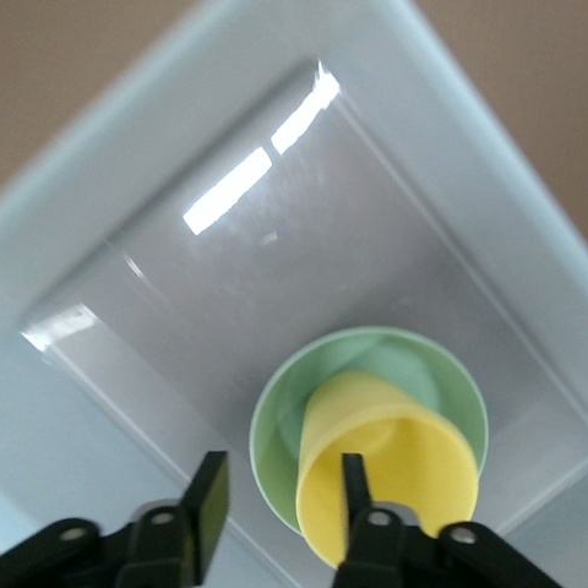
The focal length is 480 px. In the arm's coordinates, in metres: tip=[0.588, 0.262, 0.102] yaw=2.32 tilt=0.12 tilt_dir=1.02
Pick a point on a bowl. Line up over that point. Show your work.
Bowl: at (284, 423)
Where the gripper would land: (289, 369)
Error right in the picture ≈ -0.004 m
Error up in the picture ≈ -0.035 m
Picture right, in the arm's axes = (cos(yaw), sin(yaw)) = (cos(2.32), sin(2.32)) = (-0.681, 0.732)
Picture up, in the arm's axes = (-sin(yaw), cos(yaw)) = (-0.732, -0.681)
Move = error right * picture right + error up * picture up = -0.004 * (-0.681, 0.732) + (-0.035) * (-0.732, -0.681) = (0.028, 0.021) m
Target = tip + move = (0.588, 0.262) + (0.028, 0.021) = (0.616, 0.283) m
Distance to move = sqrt(0.028^2 + 0.021^2) = 0.035 m
Lined up to begin with (within 0.02 m)? 0.035 >= 0.02, so no
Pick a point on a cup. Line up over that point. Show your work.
Cup: at (388, 461)
Where the gripper would land: (289, 369)
Error right in the picture ≈ 0.056 m
Error up in the picture ≈ -0.052 m
Picture right, in the arm's axes = (cos(yaw), sin(yaw)) = (cos(2.32), sin(2.32)) = (-0.681, 0.732)
Picture up, in the arm's axes = (-sin(yaw), cos(yaw)) = (-0.732, -0.681)
Move = error right * picture right + error up * picture up = 0.056 * (-0.681, 0.732) + (-0.052) * (-0.732, -0.681) = (0.000, 0.076) m
Target = tip + move = (0.588, 0.262) + (0.000, 0.076) = (0.588, 0.338) m
Distance to move = sqrt(0.000^2 + 0.076^2) = 0.076 m
Lined up to begin with (within 0.02 m)? 0.076 >= 0.02, so no
